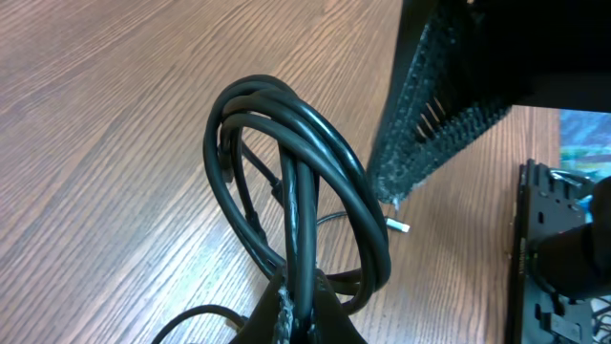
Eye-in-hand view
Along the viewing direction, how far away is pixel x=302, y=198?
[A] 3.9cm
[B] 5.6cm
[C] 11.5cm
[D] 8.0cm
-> [D]
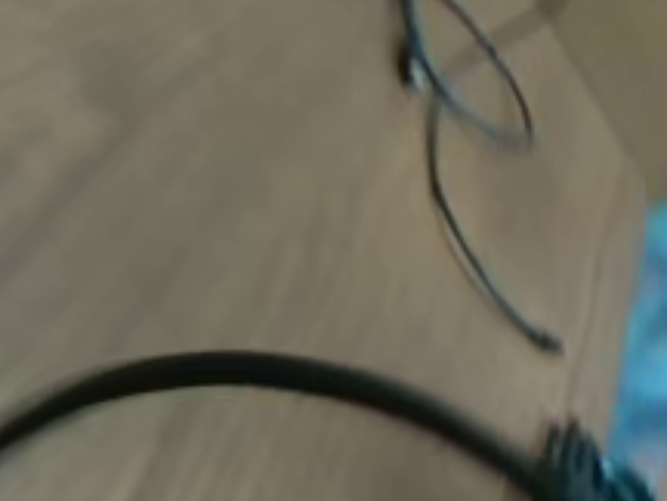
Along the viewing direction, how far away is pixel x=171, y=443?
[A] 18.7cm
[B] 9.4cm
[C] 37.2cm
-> [C]
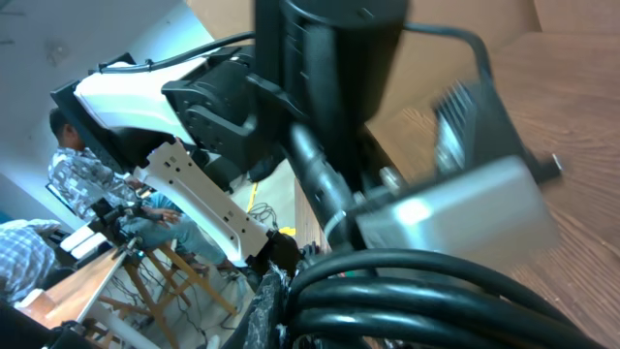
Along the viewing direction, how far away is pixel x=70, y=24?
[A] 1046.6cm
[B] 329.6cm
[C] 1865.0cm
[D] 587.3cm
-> [B]
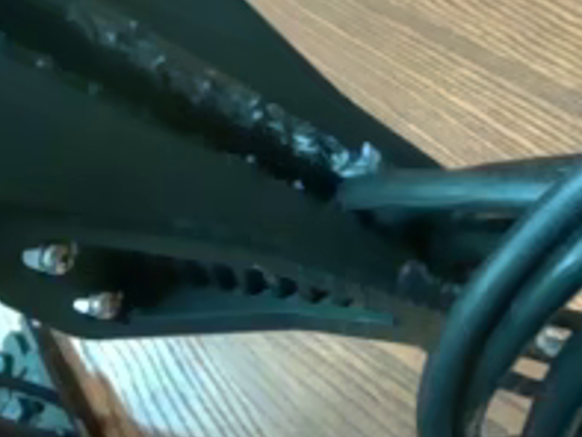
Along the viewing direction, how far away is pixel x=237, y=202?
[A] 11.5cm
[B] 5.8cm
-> [A]
